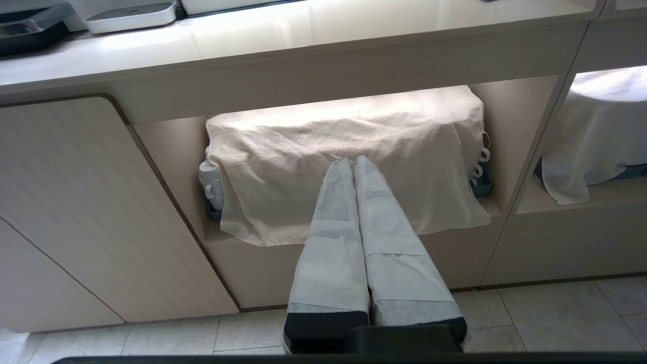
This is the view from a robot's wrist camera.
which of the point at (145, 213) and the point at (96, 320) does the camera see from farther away point at (96, 320)
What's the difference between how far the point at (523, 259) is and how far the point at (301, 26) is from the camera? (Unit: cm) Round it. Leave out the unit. 40
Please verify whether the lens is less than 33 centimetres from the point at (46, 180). nope
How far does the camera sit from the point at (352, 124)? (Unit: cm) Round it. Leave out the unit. 87
